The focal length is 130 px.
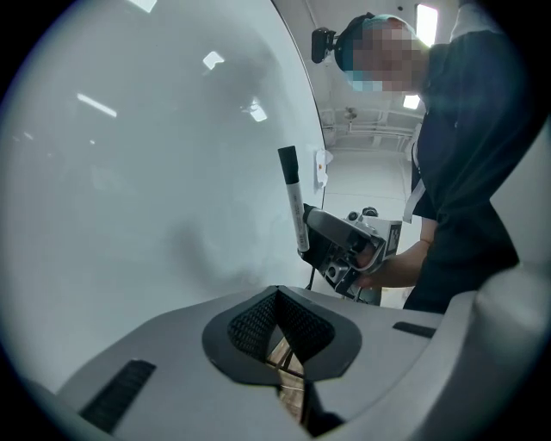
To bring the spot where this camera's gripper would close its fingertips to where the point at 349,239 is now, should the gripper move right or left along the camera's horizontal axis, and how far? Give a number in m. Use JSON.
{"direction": "right", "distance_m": 0.077}

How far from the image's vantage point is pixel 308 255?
7.21 inches

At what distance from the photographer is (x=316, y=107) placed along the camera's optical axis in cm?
52.6

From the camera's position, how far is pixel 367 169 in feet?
6.837

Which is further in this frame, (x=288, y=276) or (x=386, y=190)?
(x=386, y=190)

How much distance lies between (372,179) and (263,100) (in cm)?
259.7

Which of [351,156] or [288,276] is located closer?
[288,276]

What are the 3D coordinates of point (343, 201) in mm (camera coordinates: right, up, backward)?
(1171, 324, -2126)

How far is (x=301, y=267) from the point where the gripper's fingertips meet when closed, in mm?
440

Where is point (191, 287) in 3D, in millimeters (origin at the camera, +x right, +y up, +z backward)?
(-85, -67, -107)

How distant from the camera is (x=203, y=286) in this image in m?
0.120

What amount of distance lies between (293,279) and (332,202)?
2.067m

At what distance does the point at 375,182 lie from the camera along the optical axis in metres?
1.973

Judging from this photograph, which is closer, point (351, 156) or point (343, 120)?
point (343, 120)

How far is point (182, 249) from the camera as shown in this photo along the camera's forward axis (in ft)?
0.328

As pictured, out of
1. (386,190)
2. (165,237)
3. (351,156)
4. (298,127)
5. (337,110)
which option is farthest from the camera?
(351,156)

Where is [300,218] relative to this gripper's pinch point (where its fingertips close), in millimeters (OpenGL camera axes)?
(19, 55, -37)

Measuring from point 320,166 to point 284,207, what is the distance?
1.510ft

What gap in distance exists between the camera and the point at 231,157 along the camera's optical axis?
13.8 centimetres

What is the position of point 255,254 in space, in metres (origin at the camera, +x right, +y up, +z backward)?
(-0.035, -0.057, -0.204)

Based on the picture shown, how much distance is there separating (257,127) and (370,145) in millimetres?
3013

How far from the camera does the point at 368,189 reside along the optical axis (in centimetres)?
200.5

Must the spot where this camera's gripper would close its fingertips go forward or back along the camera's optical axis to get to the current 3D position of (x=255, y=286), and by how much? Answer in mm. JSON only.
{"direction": "forward", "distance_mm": 102}

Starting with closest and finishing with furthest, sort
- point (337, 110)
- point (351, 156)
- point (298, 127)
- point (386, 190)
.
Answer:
point (298, 127) → point (337, 110) → point (386, 190) → point (351, 156)

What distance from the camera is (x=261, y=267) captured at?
22.5 centimetres

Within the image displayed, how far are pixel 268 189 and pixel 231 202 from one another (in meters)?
0.087

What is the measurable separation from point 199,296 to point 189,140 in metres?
0.154
